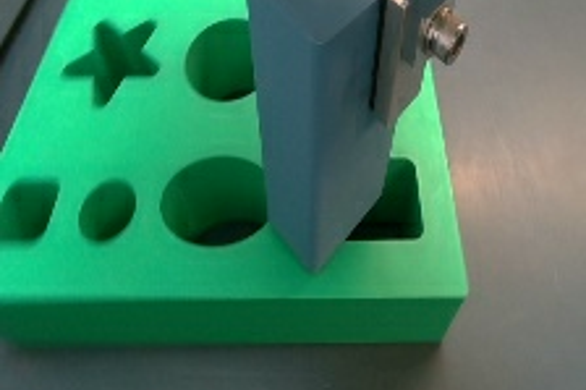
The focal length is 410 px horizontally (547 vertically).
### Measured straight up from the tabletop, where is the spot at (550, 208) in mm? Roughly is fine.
0mm.

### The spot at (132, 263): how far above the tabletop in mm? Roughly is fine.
49mm.

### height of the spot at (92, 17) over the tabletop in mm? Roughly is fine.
49mm.

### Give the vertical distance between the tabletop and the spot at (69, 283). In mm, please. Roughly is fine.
49mm.

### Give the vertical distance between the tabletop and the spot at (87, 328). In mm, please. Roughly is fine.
21mm.

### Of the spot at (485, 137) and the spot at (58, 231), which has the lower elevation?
The spot at (485, 137).

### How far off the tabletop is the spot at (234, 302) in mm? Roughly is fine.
45mm.

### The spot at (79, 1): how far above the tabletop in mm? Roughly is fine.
49mm.

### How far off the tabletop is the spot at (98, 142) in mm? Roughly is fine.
49mm.

